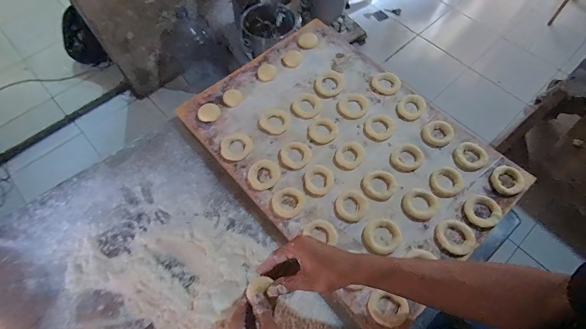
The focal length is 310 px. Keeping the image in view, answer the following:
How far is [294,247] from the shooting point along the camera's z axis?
1.371 ft

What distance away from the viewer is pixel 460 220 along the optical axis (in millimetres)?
550

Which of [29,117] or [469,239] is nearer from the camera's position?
[469,239]

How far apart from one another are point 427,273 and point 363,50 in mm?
2050

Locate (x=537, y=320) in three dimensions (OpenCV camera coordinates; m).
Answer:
(0.278, 0.177, 0.344)

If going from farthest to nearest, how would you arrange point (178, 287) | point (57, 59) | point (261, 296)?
point (57, 59) > point (178, 287) > point (261, 296)

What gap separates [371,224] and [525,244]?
1344 millimetres

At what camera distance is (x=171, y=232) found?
578mm

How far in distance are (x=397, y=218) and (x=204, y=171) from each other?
38.6cm

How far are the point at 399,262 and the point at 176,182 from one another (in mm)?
446

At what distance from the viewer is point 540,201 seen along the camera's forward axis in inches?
64.66

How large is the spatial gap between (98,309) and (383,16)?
2.320 metres

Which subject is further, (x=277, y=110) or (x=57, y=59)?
(x=57, y=59)

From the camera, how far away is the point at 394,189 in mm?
571

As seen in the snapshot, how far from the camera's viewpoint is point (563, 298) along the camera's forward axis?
34.4cm

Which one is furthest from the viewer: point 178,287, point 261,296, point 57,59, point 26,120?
point 57,59

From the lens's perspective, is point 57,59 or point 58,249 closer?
point 58,249

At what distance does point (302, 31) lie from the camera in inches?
30.04

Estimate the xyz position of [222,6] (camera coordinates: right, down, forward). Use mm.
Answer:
(-387, -882, 1790)

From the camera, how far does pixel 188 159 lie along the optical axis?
65.3 cm

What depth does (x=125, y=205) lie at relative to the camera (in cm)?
60.5

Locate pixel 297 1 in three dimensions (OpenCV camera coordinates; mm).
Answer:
(26, -914, 1792)

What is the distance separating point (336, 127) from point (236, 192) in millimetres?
244
